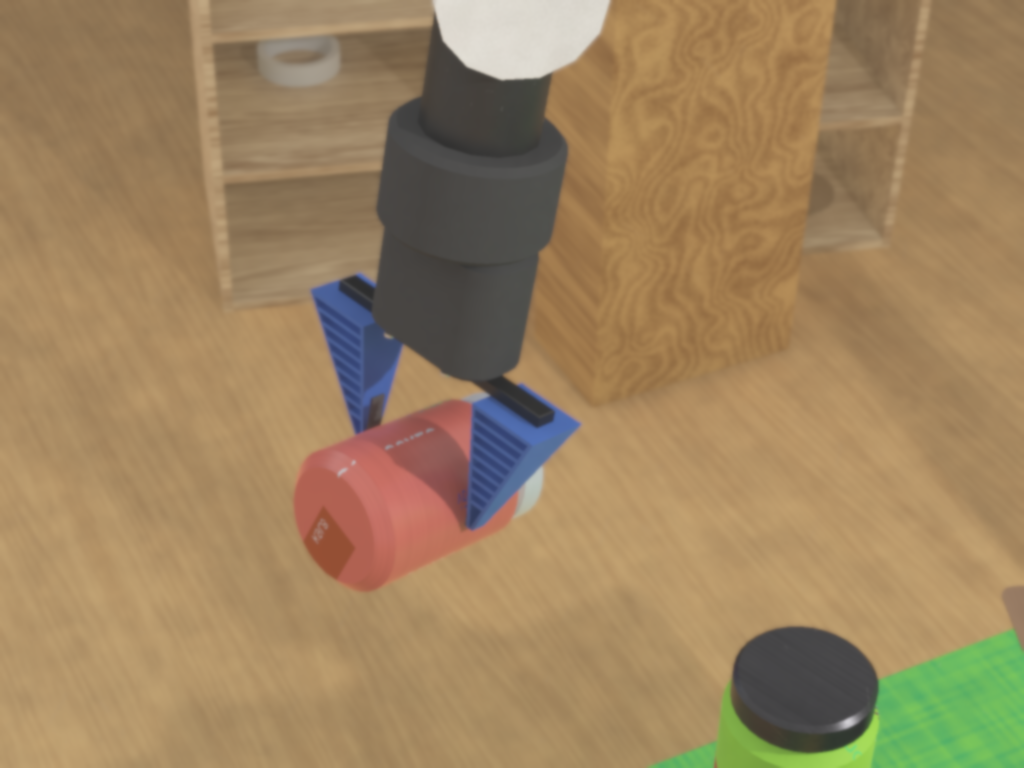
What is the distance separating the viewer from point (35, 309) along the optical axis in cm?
219.7

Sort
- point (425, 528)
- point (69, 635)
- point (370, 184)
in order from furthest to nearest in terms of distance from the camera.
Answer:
point (370, 184) → point (69, 635) → point (425, 528)

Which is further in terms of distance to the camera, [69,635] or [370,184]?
[370,184]

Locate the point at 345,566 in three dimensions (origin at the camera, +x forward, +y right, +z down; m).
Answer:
(0.844, -0.070, 0.077)

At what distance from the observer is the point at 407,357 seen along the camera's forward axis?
214.4cm

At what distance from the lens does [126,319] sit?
2.186 m

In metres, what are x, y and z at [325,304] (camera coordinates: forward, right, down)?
(0.868, -0.081, -0.034)

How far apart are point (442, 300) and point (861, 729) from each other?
0.758ft

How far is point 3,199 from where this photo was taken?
2365 mm

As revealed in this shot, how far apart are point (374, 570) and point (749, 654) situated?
6.39 inches

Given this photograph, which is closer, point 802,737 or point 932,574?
point 802,737

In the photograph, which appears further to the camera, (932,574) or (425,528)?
(932,574)

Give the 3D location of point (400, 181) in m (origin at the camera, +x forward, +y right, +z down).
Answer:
(0.770, -0.043, -0.078)

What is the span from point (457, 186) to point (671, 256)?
4.138ft

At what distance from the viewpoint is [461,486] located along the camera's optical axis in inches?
33.42

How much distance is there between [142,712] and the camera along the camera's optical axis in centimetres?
174.3

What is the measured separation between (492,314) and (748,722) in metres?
0.186

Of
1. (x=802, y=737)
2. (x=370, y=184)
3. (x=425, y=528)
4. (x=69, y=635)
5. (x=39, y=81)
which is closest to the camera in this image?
(x=802, y=737)

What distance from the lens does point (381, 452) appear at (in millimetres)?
837

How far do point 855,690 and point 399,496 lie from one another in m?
0.201

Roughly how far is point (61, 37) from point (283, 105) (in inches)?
23.62

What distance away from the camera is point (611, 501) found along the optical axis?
1.971m

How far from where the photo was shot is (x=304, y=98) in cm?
221.9
